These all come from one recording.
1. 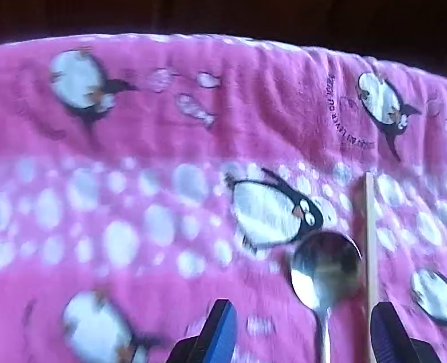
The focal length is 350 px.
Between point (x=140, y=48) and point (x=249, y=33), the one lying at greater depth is point (x=249, y=33).
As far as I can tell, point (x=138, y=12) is 70 cm from the camera.
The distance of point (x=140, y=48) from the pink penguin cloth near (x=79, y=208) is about 10 cm.
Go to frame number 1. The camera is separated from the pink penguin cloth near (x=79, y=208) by 18 cm.
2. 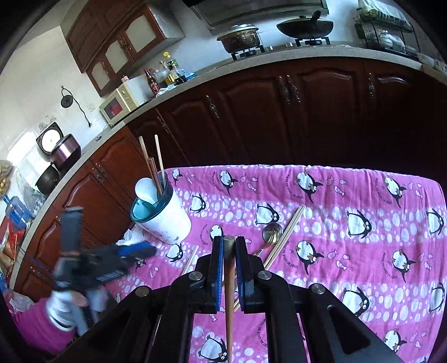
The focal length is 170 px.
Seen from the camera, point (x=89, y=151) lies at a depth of 88 cm.
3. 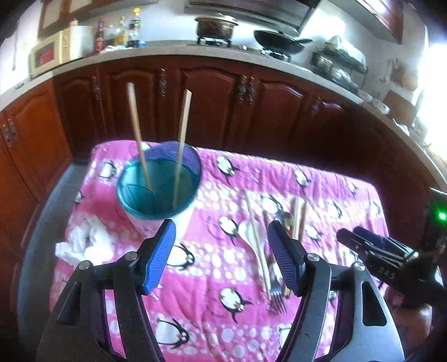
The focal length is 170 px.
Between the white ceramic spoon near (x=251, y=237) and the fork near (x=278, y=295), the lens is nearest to the fork.
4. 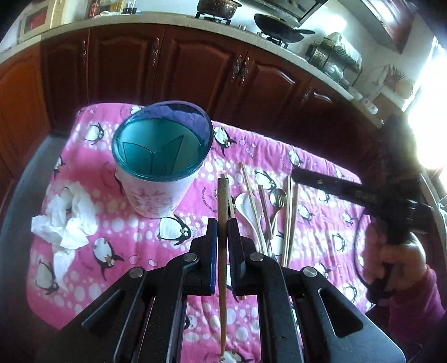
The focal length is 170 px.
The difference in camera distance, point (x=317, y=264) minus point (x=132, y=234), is 6 cm.
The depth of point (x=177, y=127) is 23 cm.
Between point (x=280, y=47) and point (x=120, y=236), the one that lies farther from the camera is point (x=280, y=47).
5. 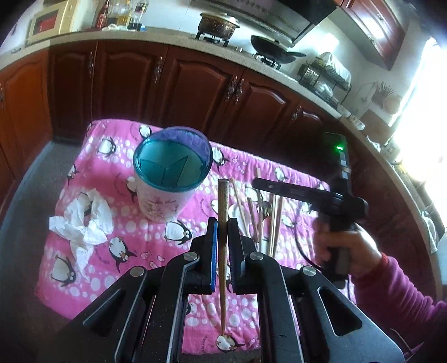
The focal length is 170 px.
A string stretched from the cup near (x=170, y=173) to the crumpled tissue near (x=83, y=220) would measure 18 cm.
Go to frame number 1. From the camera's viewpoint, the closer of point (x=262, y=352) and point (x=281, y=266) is point (x=262, y=352).
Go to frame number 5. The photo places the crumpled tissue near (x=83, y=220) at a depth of 21 cm.
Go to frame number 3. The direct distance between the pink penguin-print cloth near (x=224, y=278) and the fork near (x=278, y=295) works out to 10 cm.
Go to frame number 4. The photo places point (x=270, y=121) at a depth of 99 cm.
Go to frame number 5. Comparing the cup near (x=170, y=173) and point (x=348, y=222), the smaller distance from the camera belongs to point (x=348, y=222).
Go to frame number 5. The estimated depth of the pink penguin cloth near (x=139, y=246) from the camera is 25 cm.
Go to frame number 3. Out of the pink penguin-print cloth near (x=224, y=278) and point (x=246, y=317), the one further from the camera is the pink penguin-print cloth near (x=224, y=278).
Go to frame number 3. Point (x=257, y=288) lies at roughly 24 cm from the camera.
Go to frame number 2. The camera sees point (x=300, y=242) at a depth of 28 cm.
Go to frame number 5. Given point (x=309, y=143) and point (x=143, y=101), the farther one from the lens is point (x=309, y=143).
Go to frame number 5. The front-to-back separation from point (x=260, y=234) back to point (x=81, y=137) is 48 cm.
